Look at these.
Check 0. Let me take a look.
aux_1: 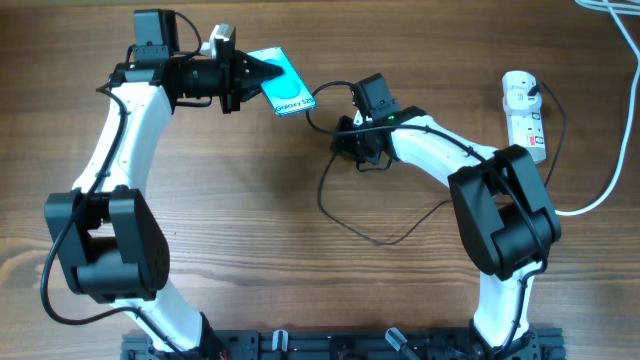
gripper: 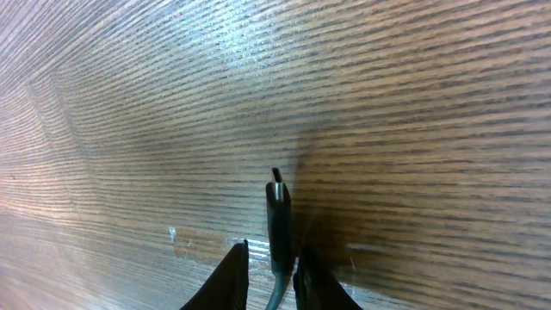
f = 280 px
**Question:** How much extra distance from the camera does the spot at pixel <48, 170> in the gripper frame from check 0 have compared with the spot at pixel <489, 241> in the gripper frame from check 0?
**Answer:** 12.7 cm

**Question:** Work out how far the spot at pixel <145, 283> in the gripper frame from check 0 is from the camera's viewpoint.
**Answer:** 16.7 cm

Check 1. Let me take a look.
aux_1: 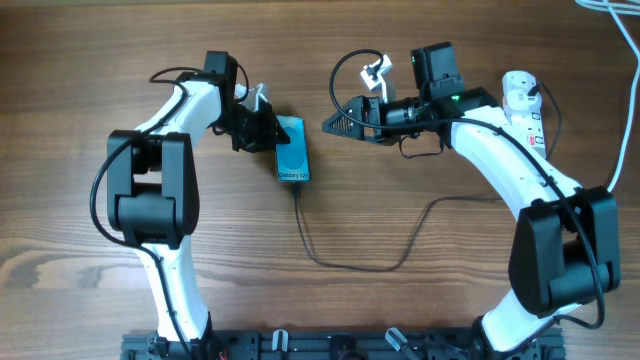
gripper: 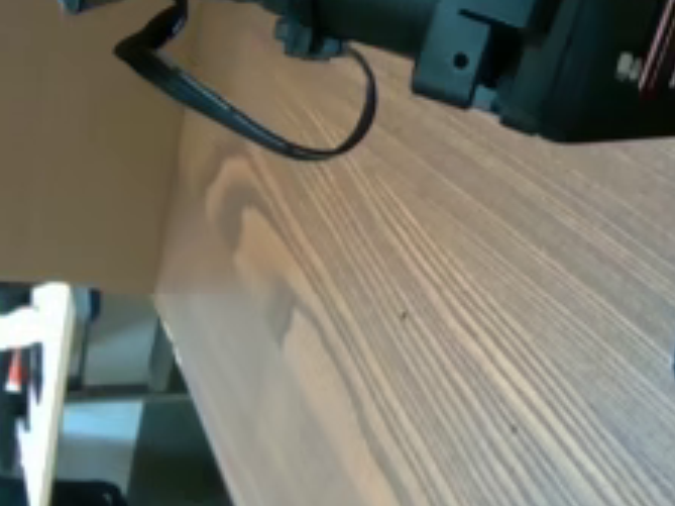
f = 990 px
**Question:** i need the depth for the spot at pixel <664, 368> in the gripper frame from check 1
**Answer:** 30.5 cm

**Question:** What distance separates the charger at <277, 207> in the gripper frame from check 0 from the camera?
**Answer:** 8.5 cm

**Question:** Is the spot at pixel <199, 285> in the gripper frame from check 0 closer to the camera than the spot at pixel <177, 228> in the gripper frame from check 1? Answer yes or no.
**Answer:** yes

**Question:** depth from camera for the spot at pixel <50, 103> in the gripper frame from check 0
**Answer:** 16.7 cm

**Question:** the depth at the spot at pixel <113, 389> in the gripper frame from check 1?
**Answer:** 252.0 cm

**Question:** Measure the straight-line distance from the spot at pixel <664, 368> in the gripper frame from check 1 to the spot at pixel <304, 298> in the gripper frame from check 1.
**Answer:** 32.4 cm

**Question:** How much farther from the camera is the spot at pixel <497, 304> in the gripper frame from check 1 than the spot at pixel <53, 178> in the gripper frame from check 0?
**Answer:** 20.7 cm

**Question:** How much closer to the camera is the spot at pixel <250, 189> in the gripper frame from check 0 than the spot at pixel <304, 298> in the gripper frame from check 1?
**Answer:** 50.2 cm

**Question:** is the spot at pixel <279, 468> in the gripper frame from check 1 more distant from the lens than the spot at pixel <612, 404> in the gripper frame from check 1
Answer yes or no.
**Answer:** yes

